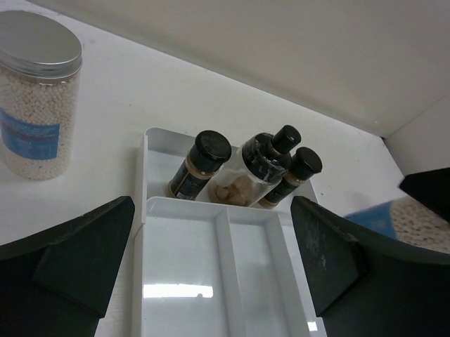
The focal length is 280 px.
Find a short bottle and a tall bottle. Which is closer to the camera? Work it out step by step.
Short bottle: pixel (306, 163), depth ~ 34.2 cm
Tall bottle: pixel (255, 170), depth ~ 30.9 cm
Comparison: 30.9 < 34.2
Closer: tall bottle
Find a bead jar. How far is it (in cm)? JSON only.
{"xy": [39, 52], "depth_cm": 18.9}
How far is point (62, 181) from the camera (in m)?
0.296
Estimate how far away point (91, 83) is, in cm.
39.6
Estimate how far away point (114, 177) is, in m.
0.329
